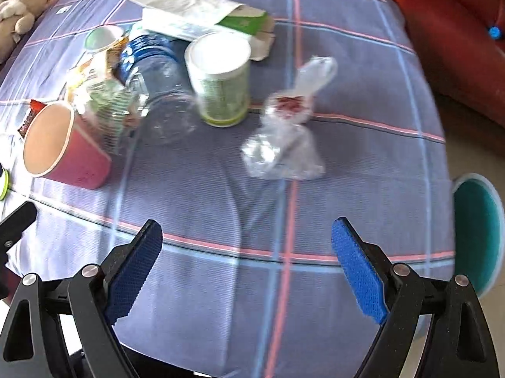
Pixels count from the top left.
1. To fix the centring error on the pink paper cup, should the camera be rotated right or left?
Left.
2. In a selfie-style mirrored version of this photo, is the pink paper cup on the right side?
Yes.
